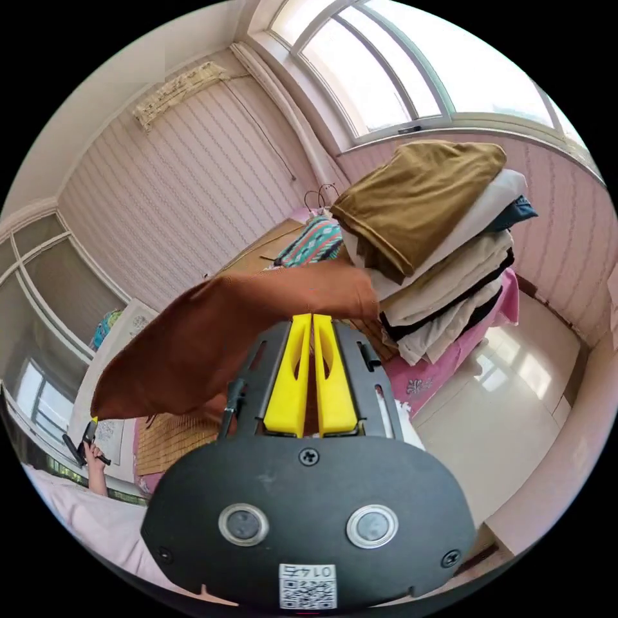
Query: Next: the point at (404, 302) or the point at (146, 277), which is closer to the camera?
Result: The point at (404, 302)
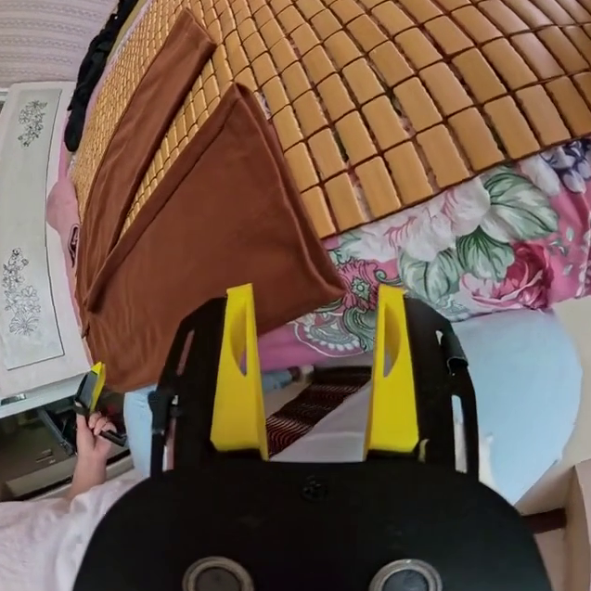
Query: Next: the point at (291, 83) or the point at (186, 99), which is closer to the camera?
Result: The point at (291, 83)
